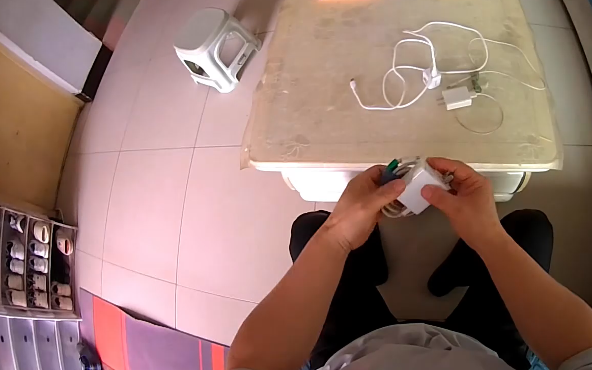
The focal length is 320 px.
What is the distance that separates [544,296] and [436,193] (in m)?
0.19

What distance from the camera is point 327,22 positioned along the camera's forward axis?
2.422ft

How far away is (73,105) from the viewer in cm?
178.0

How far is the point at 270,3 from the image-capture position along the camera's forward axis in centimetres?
149.6

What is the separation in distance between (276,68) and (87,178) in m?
1.59

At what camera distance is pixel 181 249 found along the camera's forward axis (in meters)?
1.27

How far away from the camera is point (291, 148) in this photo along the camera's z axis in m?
0.67

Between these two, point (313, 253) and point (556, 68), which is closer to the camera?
point (313, 253)

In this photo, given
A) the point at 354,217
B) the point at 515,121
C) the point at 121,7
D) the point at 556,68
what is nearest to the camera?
the point at 354,217

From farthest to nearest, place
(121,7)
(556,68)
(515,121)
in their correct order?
(121,7) → (556,68) → (515,121)

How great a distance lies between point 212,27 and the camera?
3.843ft

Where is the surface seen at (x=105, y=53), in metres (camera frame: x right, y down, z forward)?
(-1.450, -0.891, 1.841)

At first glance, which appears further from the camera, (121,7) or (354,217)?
(121,7)

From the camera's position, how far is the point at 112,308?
132.8 cm

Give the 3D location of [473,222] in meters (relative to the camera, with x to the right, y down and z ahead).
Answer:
(0.203, 0.046, 0.320)

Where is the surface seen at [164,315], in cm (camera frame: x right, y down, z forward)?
(-60.2, 56.4, 122.0)

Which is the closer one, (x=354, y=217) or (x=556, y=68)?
(x=354, y=217)

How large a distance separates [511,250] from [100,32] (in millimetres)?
2633

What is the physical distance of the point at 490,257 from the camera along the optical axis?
1.031ft

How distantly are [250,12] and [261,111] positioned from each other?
110.3 cm

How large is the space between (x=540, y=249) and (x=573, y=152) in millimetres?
621

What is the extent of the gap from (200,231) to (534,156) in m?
1.19

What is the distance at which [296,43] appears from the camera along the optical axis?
749mm
